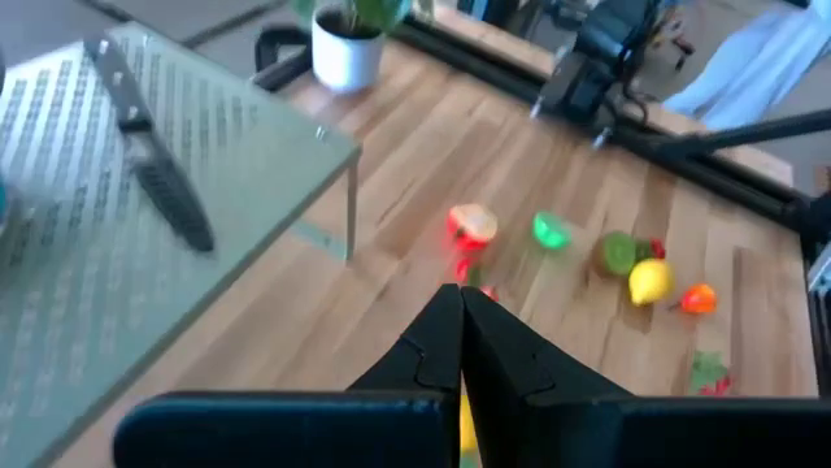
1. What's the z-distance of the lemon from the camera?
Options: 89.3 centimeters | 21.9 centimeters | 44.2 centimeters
44.2 centimeters
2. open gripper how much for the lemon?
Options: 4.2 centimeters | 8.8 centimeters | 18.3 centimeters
4.2 centimeters
